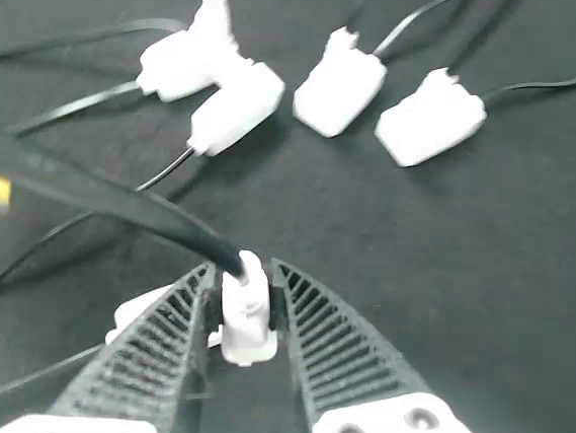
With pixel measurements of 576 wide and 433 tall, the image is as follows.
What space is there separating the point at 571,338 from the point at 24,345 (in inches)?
10.03

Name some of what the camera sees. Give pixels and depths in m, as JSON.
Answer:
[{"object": "small white two-prong plug", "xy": [244, 316], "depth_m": 0.117}]

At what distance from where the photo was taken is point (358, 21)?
29.8 centimetres

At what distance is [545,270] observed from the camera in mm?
235

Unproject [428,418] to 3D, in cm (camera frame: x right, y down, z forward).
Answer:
(2.4, 3.4, 7.9)

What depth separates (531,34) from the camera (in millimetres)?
301

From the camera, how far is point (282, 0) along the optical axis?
0.303 m

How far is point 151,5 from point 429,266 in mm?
235

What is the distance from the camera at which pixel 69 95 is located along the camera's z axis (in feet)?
0.867

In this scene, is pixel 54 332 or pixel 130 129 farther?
pixel 130 129

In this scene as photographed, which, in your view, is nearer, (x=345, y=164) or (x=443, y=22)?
(x=345, y=164)

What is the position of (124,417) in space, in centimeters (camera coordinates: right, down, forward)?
(-2.8, 3.4, 7.8)

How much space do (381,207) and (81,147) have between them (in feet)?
0.546

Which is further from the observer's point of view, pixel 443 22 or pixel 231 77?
pixel 443 22

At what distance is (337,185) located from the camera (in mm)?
249

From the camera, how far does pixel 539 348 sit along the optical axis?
0.721 feet

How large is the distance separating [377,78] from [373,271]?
4.26 inches

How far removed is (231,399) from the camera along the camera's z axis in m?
0.204
